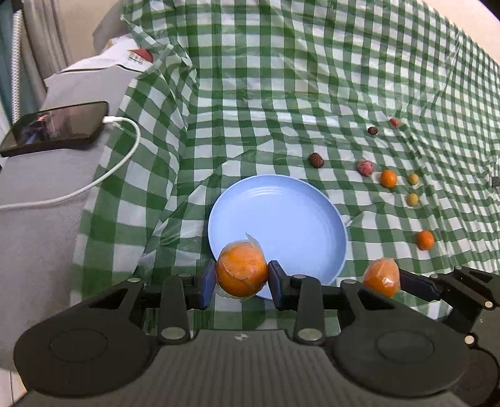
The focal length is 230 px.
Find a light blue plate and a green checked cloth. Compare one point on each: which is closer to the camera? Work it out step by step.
Light blue plate: pixel (299, 229), depth ≈ 34.1 cm
Green checked cloth: pixel (250, 86), depth ≈ 52.7 cm
Compare the depths: 34.1 < 52.7
Closer to the camera: light blue plate
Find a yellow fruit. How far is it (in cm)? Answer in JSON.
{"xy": [412, 178], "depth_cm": 42.1}
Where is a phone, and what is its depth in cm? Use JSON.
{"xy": [73, 126], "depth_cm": 20.4}
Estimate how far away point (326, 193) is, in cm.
39.4
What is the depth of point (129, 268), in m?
0.20
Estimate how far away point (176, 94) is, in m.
0.43
